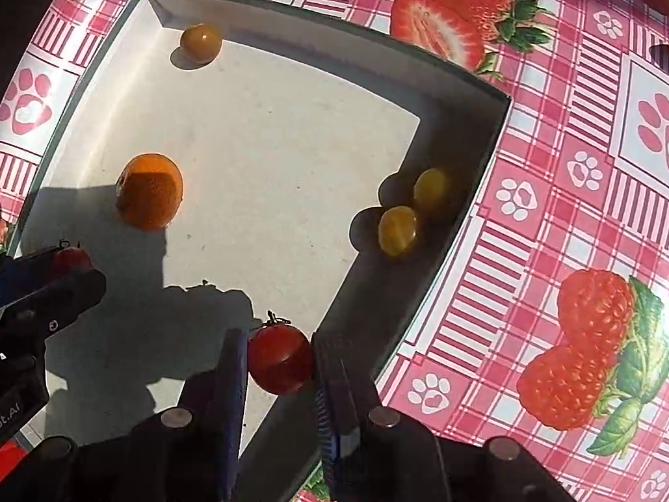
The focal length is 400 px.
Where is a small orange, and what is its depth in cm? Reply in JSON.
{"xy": [151, 180], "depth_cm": 17.7}
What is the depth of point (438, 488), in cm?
5.2
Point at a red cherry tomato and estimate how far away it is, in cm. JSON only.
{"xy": [281, 365], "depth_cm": 10.8}
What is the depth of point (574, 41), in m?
0.146
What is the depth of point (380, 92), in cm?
17.7
